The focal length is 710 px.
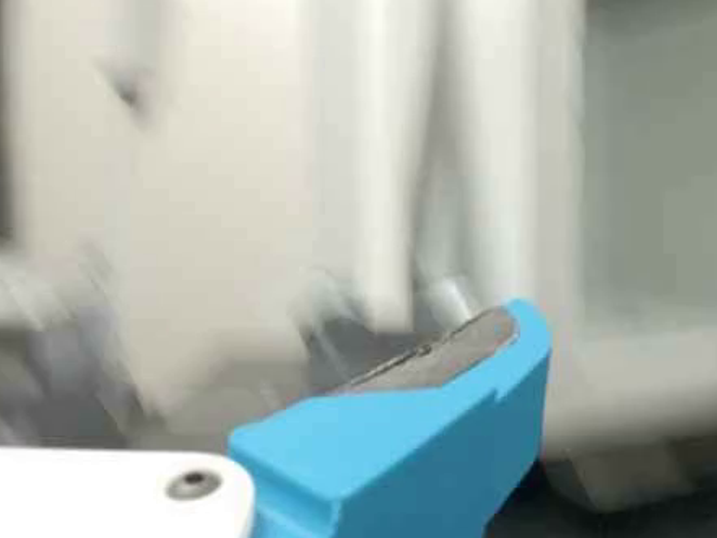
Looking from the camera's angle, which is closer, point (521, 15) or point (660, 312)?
point (521, 15)

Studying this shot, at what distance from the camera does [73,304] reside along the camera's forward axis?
427mm

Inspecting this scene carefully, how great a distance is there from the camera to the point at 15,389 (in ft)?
1.317

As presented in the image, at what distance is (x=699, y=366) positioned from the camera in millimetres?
428

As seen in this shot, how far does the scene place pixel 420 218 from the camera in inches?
18.67

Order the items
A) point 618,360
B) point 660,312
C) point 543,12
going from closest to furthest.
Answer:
point 543,12 < point 618,360 < point 660,312

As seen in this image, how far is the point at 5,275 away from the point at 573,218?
339 millimetres

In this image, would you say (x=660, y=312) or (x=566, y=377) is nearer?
(x=566, y=377)

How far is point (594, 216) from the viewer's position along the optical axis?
0.710m

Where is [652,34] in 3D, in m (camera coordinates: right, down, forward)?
(0.282, -0.225, 0.650)

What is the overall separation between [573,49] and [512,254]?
0.117 meters

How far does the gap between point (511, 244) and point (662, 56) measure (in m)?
0.376

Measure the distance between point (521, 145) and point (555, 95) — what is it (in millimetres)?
33

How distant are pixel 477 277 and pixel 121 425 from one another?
0.830 ft

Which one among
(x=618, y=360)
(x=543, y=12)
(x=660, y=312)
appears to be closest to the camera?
(x=543, y=12)

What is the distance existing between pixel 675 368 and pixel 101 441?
35.4 centimetres

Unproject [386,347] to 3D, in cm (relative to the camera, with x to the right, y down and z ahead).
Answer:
(1.4, 4.0, 36.4)

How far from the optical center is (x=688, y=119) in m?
0.619

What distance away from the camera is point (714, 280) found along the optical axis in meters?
0.599

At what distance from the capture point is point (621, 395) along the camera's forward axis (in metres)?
0.403

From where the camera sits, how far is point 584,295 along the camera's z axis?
720 millimetres

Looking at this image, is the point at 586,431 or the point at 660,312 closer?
the point at 586,431

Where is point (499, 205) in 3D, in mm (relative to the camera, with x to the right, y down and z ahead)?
(80, -36, 395)
